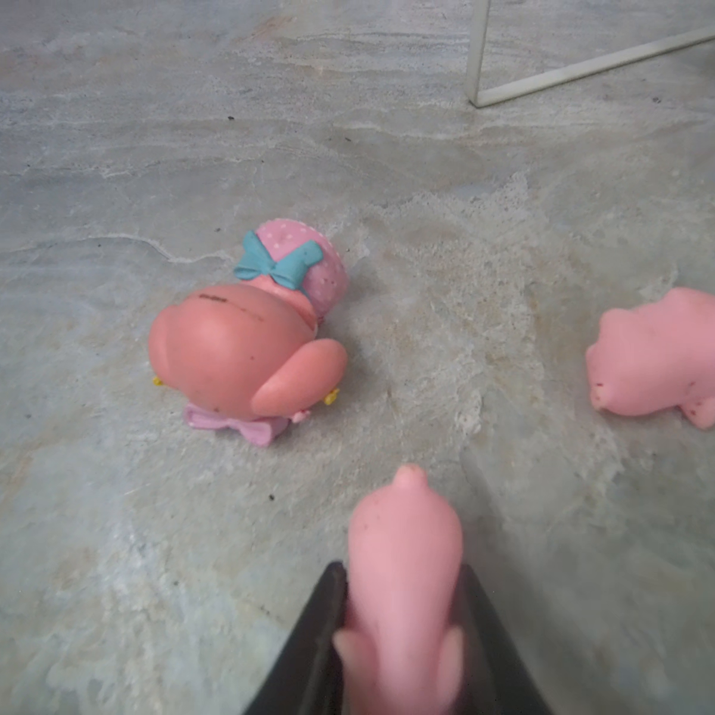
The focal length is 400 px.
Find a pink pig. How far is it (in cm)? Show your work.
Pixel: (673, 353)
Opposite edges: (664, 408), (685, 288)
Size in pixels = √((685 − 664)² + (408 − 288)²) = 122 px
True size ≈ 3.3 cm
Depth = focal length × true size ÷ size in pixels = 400 × 3.3 ÷ 122 = 10.8 cm
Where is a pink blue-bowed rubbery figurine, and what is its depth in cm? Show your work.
Pixel: (236, 348)
Opposite edges: (215, 285), (320, 401)
Size in pixels = √((320 − 215)² + (401 − 285)²) = 156 px
True size ≈ 4.1 cm
Depth = focal length × true size ÷ size in pixels = 400 × 4.1 ÷ 156 = 10.5 cm
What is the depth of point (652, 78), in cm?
24.0
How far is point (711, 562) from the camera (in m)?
0.106
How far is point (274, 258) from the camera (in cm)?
12.7
